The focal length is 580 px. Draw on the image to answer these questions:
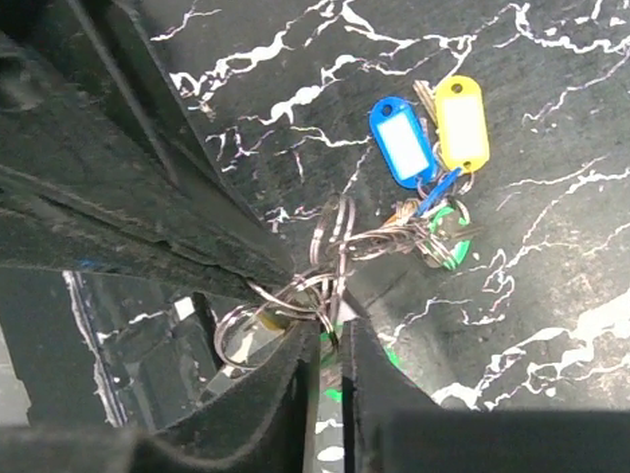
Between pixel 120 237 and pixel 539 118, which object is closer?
pixel 120 237

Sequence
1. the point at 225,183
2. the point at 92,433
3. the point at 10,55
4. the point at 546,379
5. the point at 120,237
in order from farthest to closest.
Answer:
1. the point at 546,379
2. the point at 225,183
3. the point at 120,237
4. the point at 10,55
5. the point at 92,433

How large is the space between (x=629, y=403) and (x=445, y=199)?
0.413ft

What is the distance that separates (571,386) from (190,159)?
0.21 metres

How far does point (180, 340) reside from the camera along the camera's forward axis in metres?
0.32

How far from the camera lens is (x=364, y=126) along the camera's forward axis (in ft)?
0.98

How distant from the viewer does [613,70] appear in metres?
0.27

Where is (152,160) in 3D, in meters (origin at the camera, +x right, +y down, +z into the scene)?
(-0.032, -0.015, 0.120)

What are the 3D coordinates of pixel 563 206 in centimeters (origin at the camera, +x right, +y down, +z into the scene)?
(11.7, -1.4, 26.6)

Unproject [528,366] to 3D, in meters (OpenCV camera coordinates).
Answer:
(0.100, 0.061, 0.263)

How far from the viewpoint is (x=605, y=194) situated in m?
0.26

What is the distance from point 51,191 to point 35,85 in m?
0.02

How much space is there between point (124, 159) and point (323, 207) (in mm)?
198

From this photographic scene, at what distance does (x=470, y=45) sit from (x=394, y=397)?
239mm

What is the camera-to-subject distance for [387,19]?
29.9 centimetres

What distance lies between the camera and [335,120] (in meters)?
0.30

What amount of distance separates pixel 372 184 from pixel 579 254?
105 millimetres

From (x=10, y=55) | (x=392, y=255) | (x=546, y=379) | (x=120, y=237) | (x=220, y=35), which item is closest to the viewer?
(x=10, y=55)

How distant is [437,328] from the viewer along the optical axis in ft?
0.91

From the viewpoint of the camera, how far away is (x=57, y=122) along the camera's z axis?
9.5 centimetres

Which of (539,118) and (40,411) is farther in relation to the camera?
(40,411)

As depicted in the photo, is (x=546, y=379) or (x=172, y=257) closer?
(x=172, y=257)

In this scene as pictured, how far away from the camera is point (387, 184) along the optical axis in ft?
0.95
